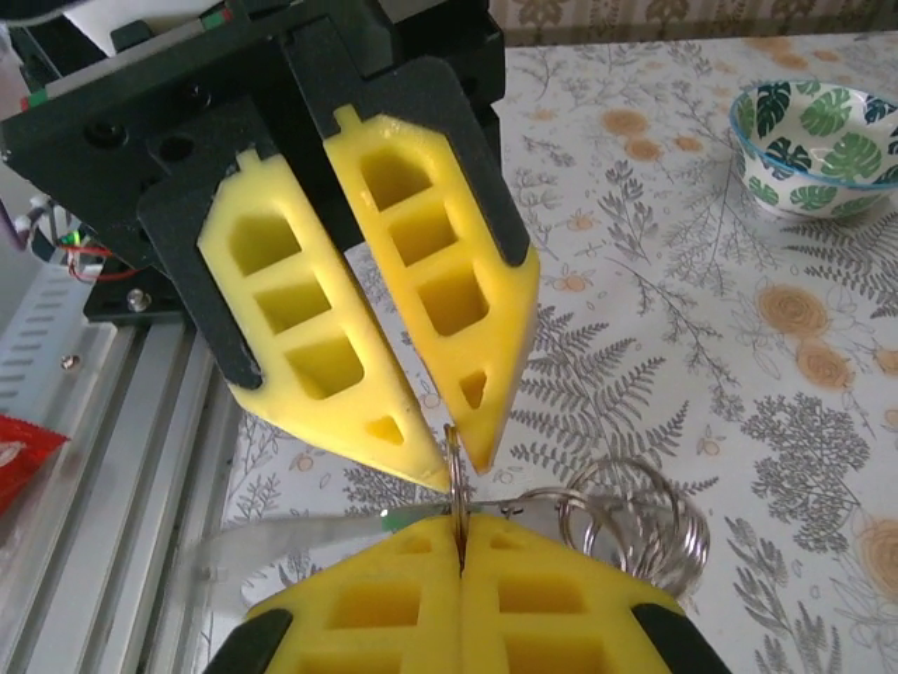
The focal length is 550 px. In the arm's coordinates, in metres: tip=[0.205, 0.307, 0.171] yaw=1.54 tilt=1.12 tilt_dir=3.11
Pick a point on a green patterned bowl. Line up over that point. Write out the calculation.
Green patterned bowl: pixel (818, 143)
Spot straight below the gripper: below the picture
Offset right in the picture ~ 0.269 m
Offset up in the picture ~ 0.325 m
Picture right, in the arm's axes = (cos(yaw), sin(yaw)) = (cos(1.54), sin(1.54)) = (0.031, 1.000)
Picture up, in the arm's axes = (-sin(yaw), cos(yaw)) = (-1.000, 0.031)
Move = offset right * picture right + offset up * picture up = 0.269 * (0.031, 1.000) + 0.325 * (-1.000, 0.031) = (-0.317, 0.279) m
Goal = tip + move = (0.205, 0.307) + (-0.317, 0.279) = (-0.112, 0.586) m
Distance to move = sqrt((-0.317)**2 + 0.279**2) = 0.422 m
Lined up before moving (within 0.02 m)? 0.422 >= 0.02, so no
